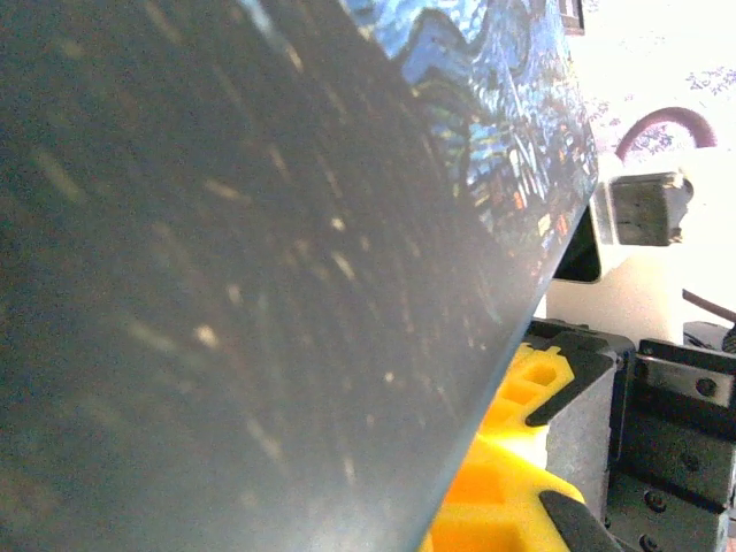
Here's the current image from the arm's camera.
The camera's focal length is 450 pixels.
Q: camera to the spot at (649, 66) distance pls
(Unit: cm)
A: It's about 53.5 cm away.
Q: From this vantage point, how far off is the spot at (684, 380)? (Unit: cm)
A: 14.5 cm.
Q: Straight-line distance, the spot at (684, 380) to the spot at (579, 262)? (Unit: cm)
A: About 5.0 cm, straight-line.
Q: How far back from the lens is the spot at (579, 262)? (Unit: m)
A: Roughly 0.159 m.
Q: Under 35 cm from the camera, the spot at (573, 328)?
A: yes
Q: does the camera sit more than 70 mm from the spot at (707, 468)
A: yes
